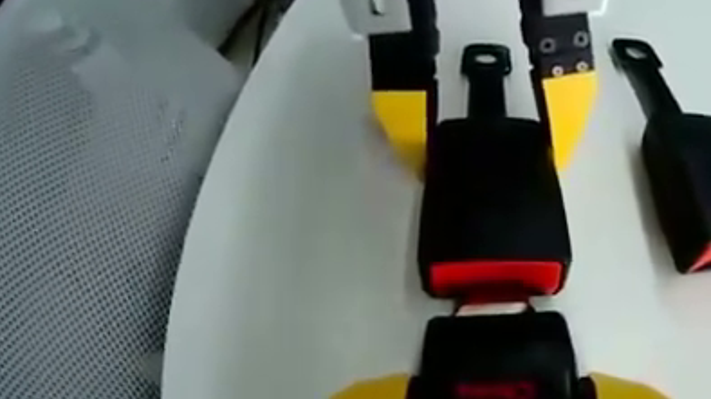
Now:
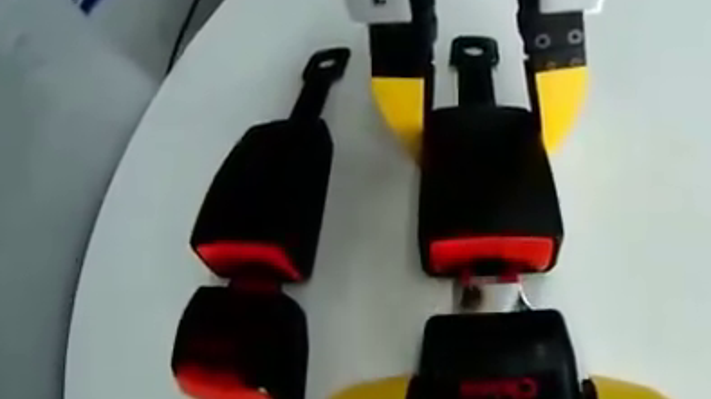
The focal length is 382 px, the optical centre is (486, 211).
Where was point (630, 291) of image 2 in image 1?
out of view
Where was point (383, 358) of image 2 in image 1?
[645, 358]
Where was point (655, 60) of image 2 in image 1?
out of view
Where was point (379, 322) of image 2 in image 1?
[635, 324]
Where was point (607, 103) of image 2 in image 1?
out of view
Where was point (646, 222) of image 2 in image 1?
out of view
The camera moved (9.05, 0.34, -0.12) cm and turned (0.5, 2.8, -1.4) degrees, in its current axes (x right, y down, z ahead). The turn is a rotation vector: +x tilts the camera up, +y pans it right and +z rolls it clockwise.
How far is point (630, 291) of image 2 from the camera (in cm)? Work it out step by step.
Same point in image 1: out of view, so can't triangulate
Depth by eye ≈ 14.7 cm
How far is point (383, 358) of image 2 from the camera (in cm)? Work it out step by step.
Same point in image 1: (645, 358)
Lens distortion: too large to triangulate
Depth by eye ≈ 13.1 cm
